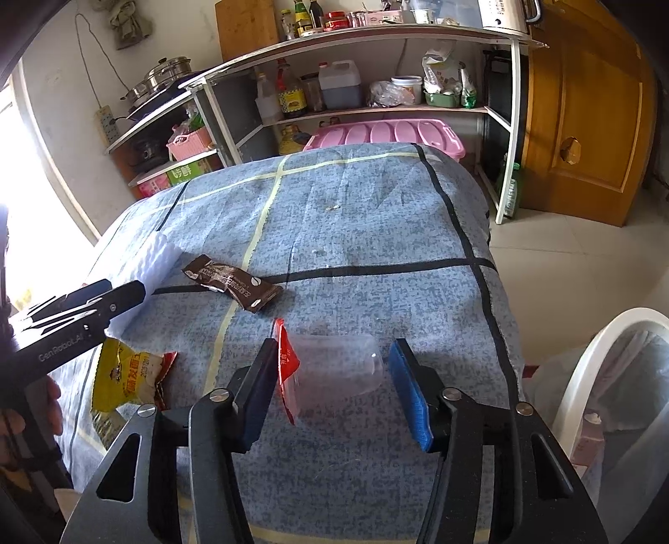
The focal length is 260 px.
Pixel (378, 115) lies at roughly 90 cm from the camera.
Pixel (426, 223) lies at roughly 17 cm from the camera.
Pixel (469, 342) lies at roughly 11 cm from the camera.
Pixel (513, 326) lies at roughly 12 cm from the camera.
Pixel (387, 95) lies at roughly 78 cm from the camera.
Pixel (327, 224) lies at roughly 20 cm from the camera.
